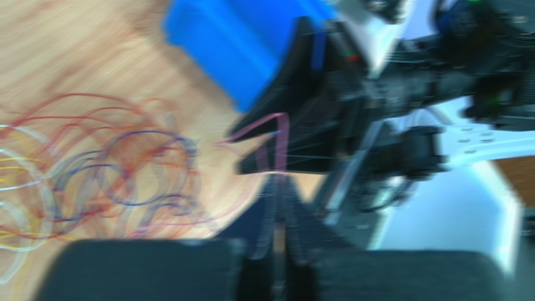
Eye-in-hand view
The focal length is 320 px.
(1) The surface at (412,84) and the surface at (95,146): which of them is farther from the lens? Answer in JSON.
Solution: {"result": "surface at (95,146)"}
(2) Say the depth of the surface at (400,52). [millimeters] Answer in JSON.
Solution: {"result_mm": 228}
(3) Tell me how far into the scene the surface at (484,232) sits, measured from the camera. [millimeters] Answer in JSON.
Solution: {"result_mm": 777}
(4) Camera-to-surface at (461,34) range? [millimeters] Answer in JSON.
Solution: {"result_mm": 188}
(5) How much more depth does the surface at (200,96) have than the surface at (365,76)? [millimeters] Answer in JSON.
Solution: {"result_mm": 268}
